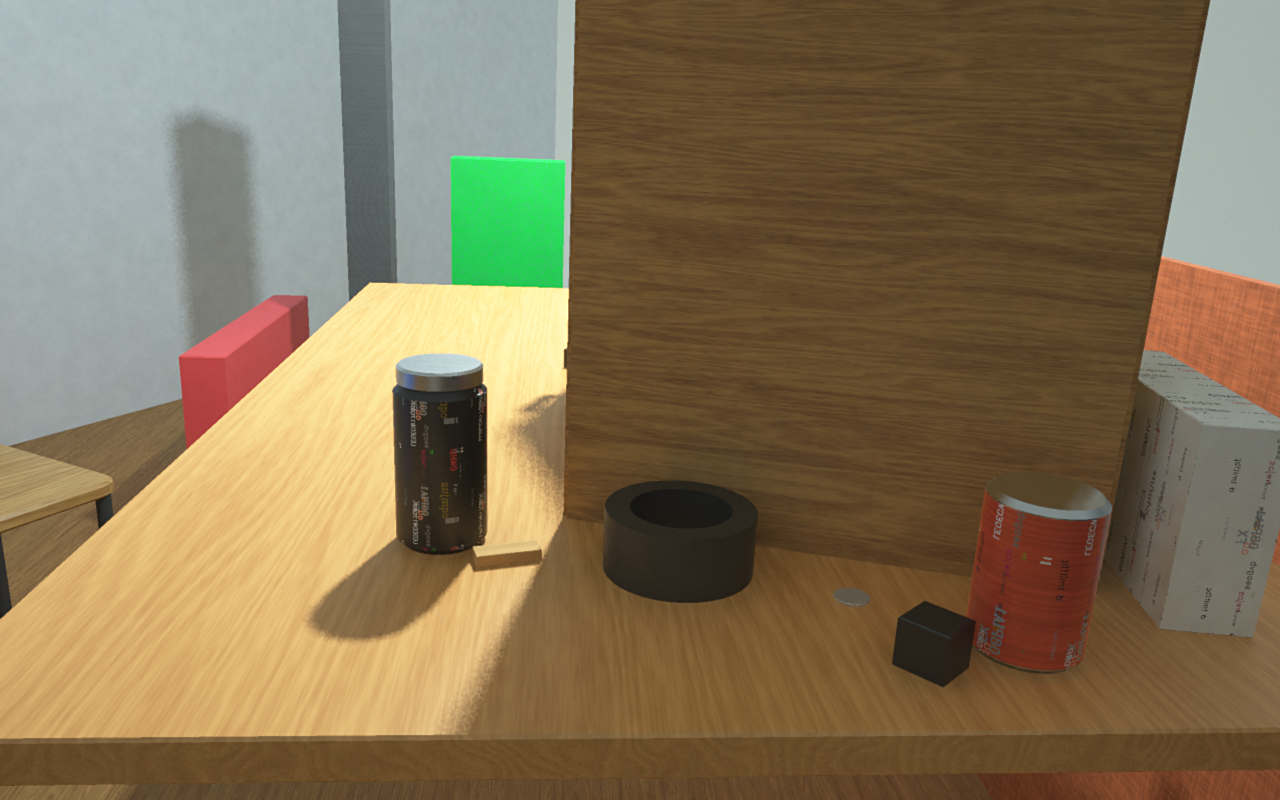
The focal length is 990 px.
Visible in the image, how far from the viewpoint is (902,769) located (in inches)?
21.98

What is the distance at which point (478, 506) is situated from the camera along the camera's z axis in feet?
2.444

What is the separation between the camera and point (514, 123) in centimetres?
572.1

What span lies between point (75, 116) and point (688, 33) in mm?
3408

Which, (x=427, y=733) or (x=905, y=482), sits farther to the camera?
(x=905, y=482)

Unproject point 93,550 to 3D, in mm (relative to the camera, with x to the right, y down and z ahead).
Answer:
(-401, 110, 725)

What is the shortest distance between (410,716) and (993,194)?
1.640 feet

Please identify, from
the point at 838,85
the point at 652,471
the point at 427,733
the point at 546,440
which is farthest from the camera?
the point at 546,440

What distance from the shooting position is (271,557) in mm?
726

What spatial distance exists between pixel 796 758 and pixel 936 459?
271 mm

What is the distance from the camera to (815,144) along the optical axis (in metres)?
0.693

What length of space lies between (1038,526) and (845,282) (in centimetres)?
22.1

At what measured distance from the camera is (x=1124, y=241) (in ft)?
2.162

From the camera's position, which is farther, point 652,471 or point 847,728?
point 652,471

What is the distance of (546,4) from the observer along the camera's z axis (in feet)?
19.080

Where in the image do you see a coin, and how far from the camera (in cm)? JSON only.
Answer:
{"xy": [851, 597], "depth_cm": 70.1}

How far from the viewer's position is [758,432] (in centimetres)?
75.8

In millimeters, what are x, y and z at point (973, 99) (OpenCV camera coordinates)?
(223, -201, 660)
